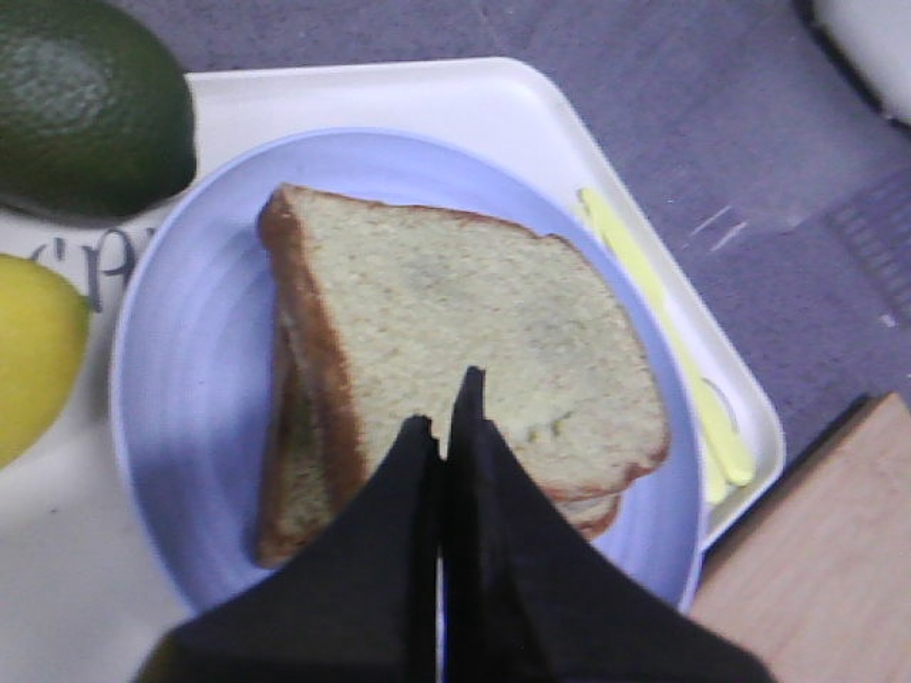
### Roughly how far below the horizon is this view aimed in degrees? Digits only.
49

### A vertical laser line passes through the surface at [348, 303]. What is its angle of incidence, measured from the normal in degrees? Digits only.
9

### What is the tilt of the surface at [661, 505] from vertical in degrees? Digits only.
43

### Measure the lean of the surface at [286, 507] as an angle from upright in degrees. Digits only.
81

